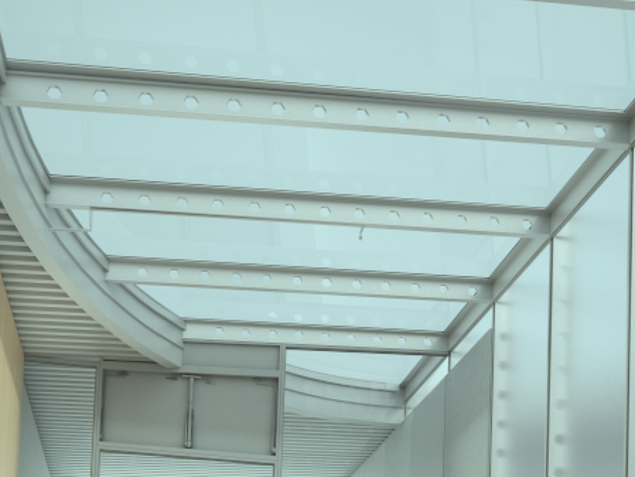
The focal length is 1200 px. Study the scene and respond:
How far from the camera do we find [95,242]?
39.1ft

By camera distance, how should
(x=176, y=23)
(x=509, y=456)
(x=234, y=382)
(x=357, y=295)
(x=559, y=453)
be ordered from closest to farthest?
(x=176, y=23), (x=559, y=453), (x=509, y=456), (x=357, y=295), (x=234, y=382)

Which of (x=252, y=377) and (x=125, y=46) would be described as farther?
(x=252, y=377)

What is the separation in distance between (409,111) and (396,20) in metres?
1.00

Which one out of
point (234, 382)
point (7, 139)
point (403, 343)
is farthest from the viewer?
point (403, 343)

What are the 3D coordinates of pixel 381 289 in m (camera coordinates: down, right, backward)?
(0.49, 0.64, -12.64)

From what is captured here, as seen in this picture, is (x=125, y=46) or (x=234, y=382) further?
(x=234, y=382)

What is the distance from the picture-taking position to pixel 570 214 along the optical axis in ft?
35.5

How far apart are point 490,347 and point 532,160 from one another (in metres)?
2.75

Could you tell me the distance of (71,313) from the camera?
12220 mm

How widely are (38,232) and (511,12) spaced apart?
4099 millimetres

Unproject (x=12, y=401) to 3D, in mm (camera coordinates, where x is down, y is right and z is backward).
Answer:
(1547, -3027, -12248)

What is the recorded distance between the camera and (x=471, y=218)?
1117 cm

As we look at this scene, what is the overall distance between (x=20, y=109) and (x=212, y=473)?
5103mm

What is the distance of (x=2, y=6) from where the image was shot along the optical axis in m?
8.41

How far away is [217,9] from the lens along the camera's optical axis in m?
8.45

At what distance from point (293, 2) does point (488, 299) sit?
5.15 m

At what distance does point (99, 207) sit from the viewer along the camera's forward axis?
1062 cm

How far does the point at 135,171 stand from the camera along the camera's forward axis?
1054 cm

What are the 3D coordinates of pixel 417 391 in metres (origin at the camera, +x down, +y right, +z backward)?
(1.66, 1.15, -14.11)

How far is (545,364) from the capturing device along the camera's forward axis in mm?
10876

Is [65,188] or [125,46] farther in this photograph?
[65,188]

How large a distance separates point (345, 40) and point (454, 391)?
587cm
